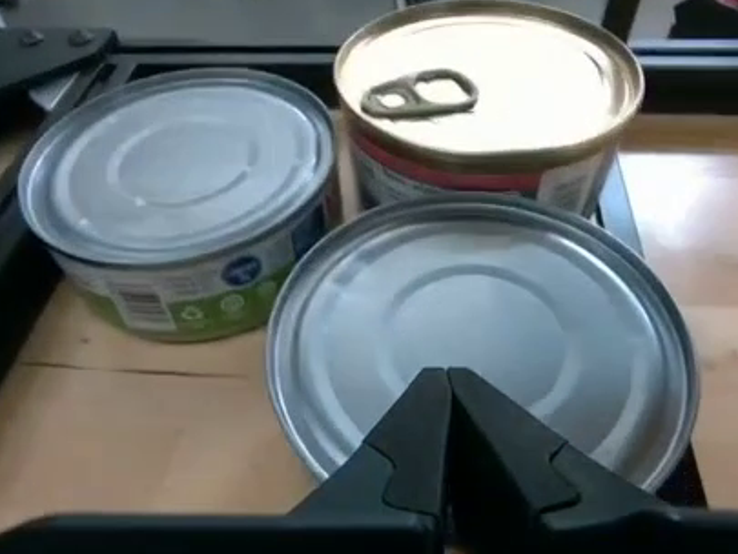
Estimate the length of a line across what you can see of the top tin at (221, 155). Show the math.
Real span ≈ 8.4 cm
Edge pixels: (23, 205), (330, 128)
Span in pixels = √((330 − 23)² + (205 − 128)²) = 317 px
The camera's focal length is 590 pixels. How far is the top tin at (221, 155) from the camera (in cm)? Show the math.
Depth = focal length × real span / span in pixels = 590 × 8.4 / 317 = 15.6 cm
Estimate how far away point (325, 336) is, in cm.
12.7
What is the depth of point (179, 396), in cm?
15.2
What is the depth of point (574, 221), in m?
0.146
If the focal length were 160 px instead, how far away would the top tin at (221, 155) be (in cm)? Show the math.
Depth = focal length × real span / span in pixels = 160 × 8.4 / 317 = 4.2 cm
